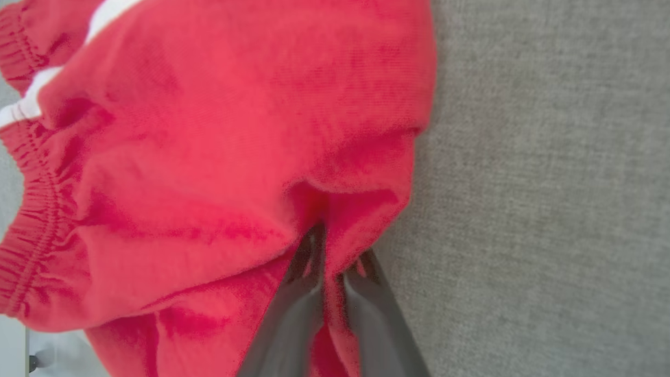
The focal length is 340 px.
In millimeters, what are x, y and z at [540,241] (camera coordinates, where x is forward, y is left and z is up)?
(75, -47, -12)

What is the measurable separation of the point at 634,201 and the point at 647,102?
20 millimetres

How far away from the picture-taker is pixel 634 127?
0.065 meters

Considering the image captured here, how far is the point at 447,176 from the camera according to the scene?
8.6 centimetres

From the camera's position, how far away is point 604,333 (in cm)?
6.9

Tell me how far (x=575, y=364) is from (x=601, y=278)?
0.021 m

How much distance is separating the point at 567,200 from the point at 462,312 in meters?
0.037

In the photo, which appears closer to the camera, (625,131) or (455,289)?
(625,131)

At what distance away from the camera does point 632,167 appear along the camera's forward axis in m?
0.065

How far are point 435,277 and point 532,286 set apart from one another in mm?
23

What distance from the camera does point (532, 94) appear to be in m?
0.075

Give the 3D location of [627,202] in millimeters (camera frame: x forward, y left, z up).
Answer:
(66, -60, -3)

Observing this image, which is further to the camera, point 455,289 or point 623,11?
point 455,289

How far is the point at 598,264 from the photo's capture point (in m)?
0.069

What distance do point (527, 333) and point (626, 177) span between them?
1.62 inches

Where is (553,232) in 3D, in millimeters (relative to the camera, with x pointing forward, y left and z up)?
(73, -49, -10)

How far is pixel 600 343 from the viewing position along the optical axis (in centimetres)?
6.9

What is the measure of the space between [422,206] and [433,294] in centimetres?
2.4

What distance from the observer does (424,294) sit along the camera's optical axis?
90 mm

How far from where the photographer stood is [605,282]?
0.068 metres
